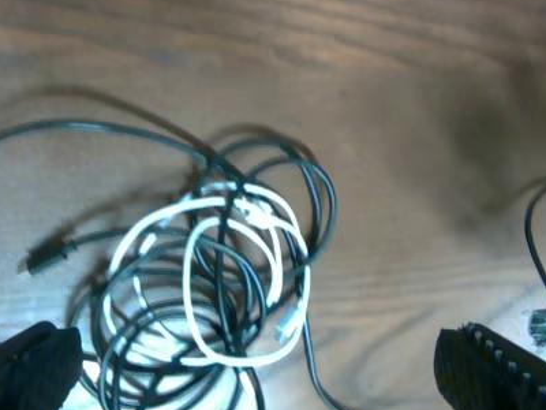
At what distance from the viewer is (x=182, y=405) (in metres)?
0.27

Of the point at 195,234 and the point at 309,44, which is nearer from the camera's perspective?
the point at 195,234

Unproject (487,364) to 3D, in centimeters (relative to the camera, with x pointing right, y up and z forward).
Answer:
(4.0, -3.0, 8.4)

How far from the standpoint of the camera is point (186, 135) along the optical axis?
259 mm

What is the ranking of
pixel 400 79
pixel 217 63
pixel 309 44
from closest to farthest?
1. pixel 217 63
2. pixel 309 44
3. pixel 400 79

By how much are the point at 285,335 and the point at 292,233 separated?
0.211 feet

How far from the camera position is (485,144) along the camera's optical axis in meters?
0.35

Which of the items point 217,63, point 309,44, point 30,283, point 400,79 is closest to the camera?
point 30,283

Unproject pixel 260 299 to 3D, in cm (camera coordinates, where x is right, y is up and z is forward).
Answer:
(-0.8, -5.4, 25.6)

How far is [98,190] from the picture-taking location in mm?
244

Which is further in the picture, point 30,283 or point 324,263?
point 324,263

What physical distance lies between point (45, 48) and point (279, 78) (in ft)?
0.44

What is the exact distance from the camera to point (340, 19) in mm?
291

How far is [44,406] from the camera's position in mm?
87

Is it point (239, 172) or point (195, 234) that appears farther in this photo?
point (239, 172)

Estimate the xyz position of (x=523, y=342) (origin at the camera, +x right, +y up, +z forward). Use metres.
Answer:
(0.216, -0.119, 0.390)

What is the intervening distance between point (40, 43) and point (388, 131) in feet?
0.74

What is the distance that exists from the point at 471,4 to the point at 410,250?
191mm

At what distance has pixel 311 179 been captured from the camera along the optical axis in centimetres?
28.9

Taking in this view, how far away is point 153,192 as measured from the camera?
0.26 m

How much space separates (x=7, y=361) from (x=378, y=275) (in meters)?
0.28

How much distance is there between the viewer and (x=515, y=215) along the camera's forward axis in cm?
37.1

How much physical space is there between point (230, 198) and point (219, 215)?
0.02 m
